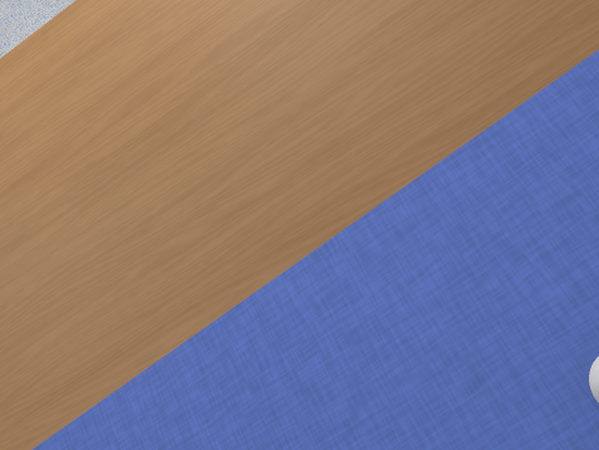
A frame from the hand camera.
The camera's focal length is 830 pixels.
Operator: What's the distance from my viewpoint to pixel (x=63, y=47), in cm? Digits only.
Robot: 61.8
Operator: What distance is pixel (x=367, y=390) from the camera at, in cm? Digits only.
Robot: 43.9
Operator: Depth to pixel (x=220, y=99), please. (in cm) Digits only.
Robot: 53.8
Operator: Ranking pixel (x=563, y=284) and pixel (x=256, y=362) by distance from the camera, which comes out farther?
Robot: pixel (x=256, y=362)
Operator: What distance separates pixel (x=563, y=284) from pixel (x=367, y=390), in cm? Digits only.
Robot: 11.6
